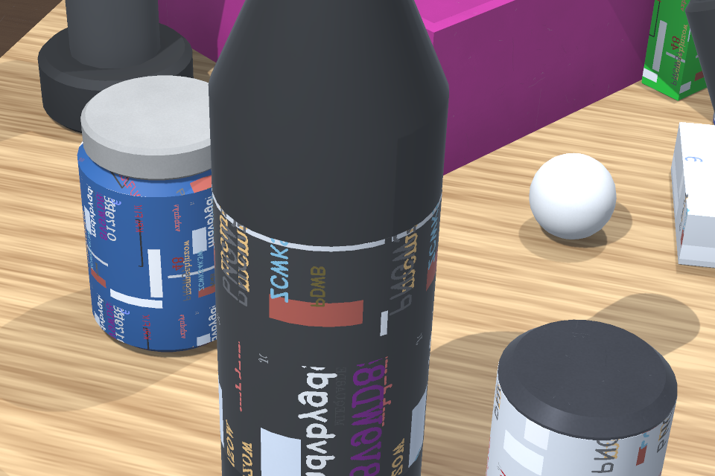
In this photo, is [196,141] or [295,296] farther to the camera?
[196,141]

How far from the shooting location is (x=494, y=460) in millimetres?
431

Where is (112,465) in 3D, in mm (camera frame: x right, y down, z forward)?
(-98, 91, 568)

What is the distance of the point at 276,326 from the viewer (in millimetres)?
459

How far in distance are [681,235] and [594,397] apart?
30.2 cm

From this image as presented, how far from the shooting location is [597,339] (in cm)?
42.9

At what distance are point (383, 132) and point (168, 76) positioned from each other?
0.722ft

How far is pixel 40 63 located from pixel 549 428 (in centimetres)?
46.6

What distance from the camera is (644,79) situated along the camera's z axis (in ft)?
2.771

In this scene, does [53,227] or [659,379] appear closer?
[659,379]

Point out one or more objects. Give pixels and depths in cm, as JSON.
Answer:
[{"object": "jar", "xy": [150, 212], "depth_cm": 57.8}]

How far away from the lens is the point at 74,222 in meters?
0.709

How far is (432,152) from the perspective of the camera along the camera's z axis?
0.439 metres

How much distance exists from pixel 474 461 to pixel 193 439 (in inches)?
4.53

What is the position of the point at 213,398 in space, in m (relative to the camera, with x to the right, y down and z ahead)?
(-0.061, 0.068, 0.603)

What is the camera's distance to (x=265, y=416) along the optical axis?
483 mm

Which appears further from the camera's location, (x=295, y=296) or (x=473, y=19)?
(x=473, y=19)

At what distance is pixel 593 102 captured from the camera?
2.710 ft
